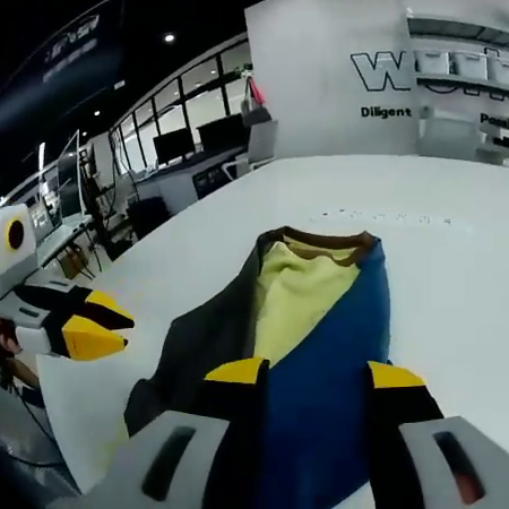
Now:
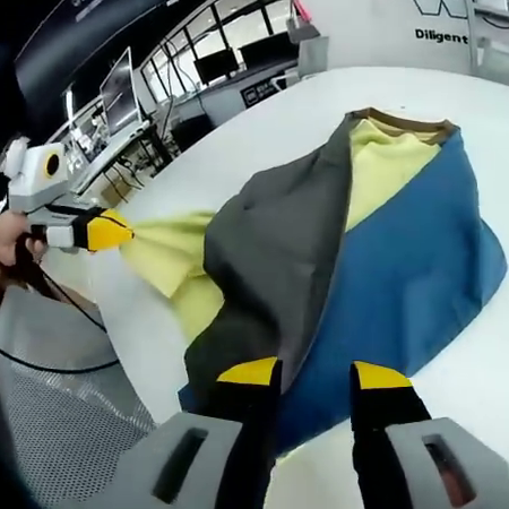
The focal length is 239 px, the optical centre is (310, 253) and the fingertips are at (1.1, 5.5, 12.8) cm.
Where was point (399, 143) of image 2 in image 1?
[314, 267]
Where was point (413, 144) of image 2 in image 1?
[328, 268]
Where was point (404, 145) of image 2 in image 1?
[318, 270]
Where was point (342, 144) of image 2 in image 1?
[243, 286]
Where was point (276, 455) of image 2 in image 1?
out of view
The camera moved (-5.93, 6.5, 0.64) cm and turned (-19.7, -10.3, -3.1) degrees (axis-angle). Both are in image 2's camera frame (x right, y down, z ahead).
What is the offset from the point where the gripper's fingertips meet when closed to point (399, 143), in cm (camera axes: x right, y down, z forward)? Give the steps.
Match in image 1: (314, 267)
Lens distortion: too large to triangulate
Depth by eye ≈ 27.2 cm
Right of the camera ≈ 11.7 cm
Down from the camera ≈ -14.5 cm
From the fingertips = (right, down, depth) − fingertips = (11.7, -14.5, 27.2) − (1.1, 5.5, 12.8) = (10.6, -20.0, 14.4) cm
Is that point where the fingertips would close? no
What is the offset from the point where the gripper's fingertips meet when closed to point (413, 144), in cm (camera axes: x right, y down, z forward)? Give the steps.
Match in image 1: (328, 268)
Lens distortion: too large to triangulate
Depth by eye ≈ 26.2 cm
Right of the camera ≈ 13.2 cm
Down from the camera ≈ -14.0 cm
From the fingertips = (right, down, depth) − fingertips = (13.2, -14.0, 26.2) − (1.1, 5.5, 12.8) = (12.1, -19.5, 13.4) cm
Is that point where the fingertips would close? no
